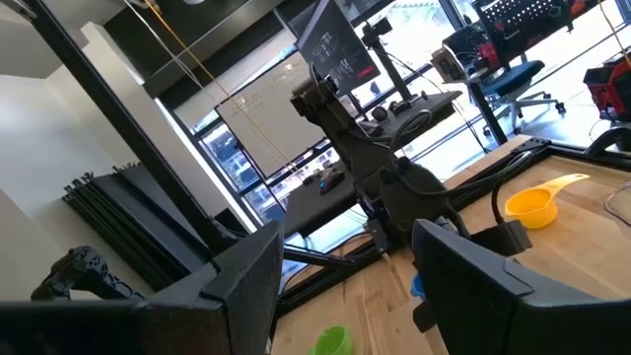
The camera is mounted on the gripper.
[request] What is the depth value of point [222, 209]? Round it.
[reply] 345 cm
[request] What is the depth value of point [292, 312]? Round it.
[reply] 77 cm
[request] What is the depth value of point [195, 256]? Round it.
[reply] 288 cm
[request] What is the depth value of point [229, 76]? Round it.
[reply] 340 cm
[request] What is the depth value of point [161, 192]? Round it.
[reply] 299 cm
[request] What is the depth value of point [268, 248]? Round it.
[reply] 8 cm
